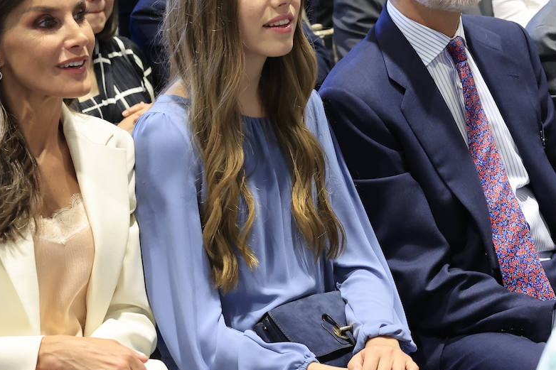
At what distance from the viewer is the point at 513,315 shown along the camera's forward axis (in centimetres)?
228

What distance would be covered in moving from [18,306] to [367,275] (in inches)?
30.5

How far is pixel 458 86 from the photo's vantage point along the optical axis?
259 cm

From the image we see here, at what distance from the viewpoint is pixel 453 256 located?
7.95ft

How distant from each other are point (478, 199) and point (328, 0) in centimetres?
259

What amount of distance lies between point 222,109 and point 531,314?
2.76 feet

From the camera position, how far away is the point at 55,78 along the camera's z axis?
2.05m

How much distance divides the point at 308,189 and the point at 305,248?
0.13m

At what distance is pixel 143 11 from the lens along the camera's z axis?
11.6 ft

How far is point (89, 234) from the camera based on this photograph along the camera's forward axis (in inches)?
80.4

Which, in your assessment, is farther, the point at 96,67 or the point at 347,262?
the point at 96,67

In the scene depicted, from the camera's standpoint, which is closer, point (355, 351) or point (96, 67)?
point (355, 351)

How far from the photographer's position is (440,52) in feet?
8.53

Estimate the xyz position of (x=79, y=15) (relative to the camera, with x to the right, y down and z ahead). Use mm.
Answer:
(-442, -380, 2234)

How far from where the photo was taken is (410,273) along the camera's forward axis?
2.35 m

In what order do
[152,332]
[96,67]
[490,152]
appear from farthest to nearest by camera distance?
1. [96,67]
2. [490,152]
3. [152,332]

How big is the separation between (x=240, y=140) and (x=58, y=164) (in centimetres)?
39

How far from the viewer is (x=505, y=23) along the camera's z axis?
2798mm

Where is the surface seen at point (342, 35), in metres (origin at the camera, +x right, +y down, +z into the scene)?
(0.25, -0.59, 3.95)

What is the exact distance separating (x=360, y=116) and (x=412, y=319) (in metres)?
0.51

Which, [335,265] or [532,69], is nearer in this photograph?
[335,265]

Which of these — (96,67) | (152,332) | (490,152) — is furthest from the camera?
(96,67)

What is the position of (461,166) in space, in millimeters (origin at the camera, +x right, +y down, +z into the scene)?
(447, -45, 2434)
